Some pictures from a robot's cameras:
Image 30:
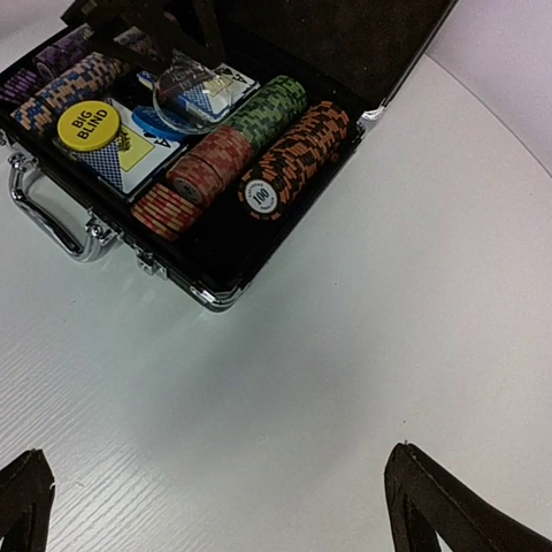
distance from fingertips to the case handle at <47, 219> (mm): 251
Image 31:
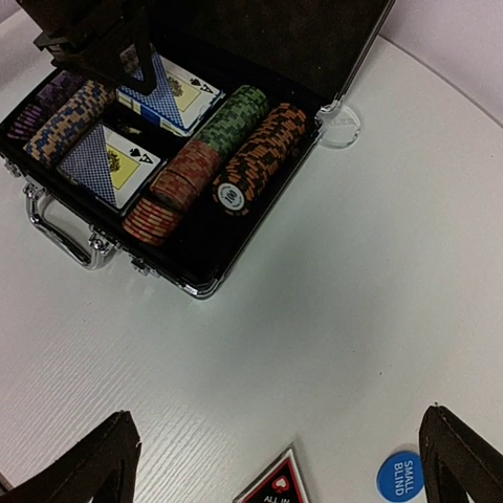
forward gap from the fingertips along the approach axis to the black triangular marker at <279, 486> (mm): 82
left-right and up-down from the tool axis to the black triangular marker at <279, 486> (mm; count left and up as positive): -1, -198
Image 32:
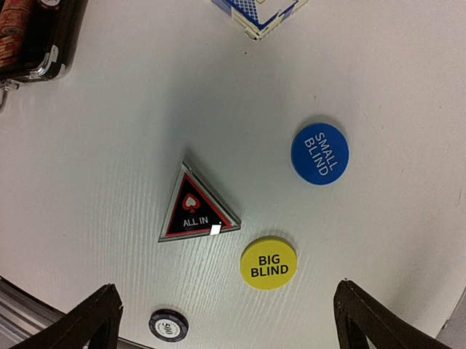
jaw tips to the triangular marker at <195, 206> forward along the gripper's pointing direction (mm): 105
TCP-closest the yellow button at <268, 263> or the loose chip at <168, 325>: yellow button
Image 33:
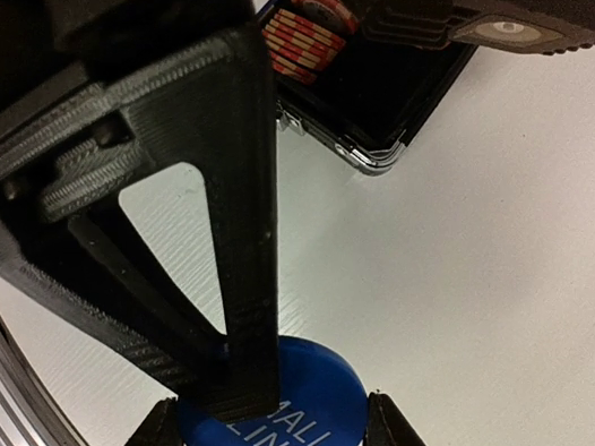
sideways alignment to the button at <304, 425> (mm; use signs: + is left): -9
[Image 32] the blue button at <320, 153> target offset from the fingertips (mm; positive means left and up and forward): -76, 18, 118
